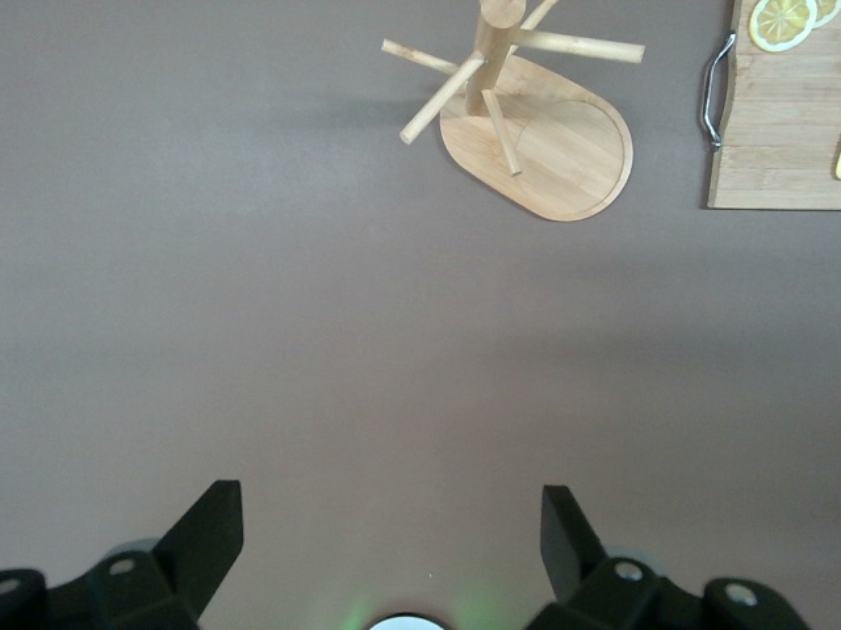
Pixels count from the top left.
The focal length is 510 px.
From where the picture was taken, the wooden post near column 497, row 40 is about 29.4 cm away.
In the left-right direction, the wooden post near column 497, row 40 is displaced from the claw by 5.2 cm right.
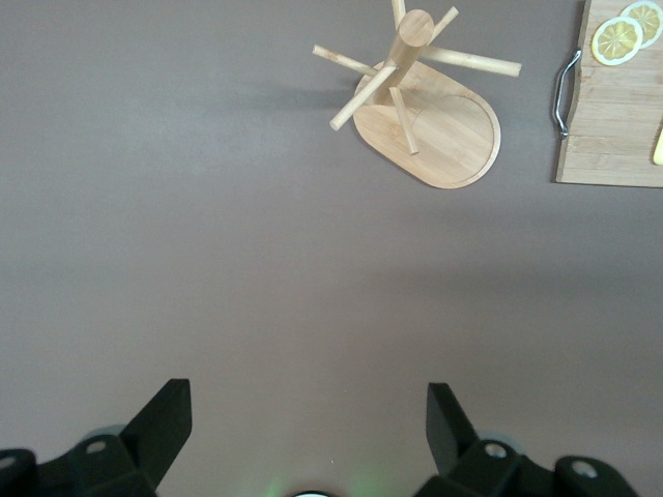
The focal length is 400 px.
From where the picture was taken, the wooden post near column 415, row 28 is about 27.8 cm away.
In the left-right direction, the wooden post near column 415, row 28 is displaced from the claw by 6.7 cm right.
